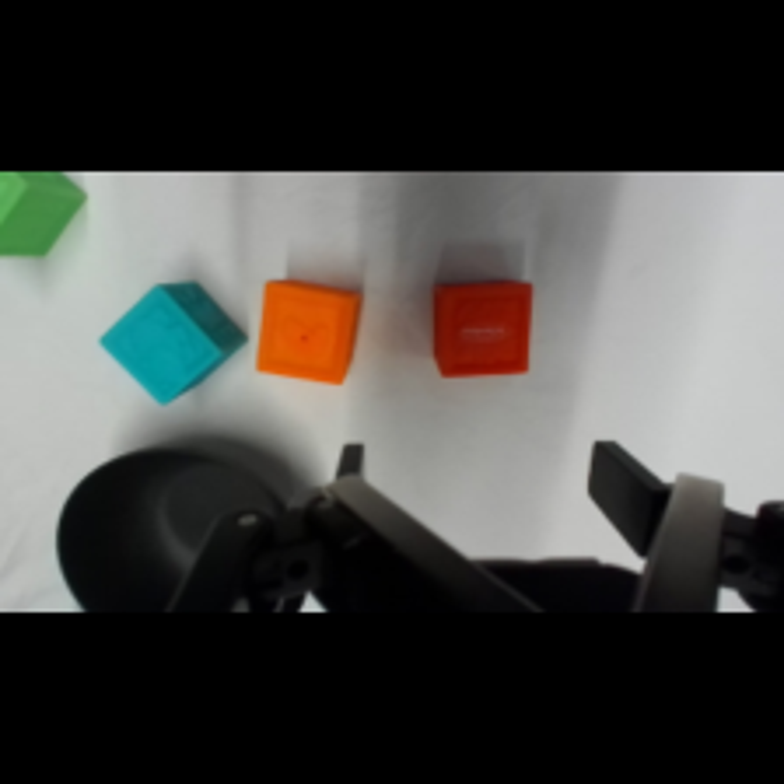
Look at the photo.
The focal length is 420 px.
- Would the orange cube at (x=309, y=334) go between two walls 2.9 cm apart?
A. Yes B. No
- B
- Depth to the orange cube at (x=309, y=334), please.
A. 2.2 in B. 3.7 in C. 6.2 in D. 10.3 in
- D
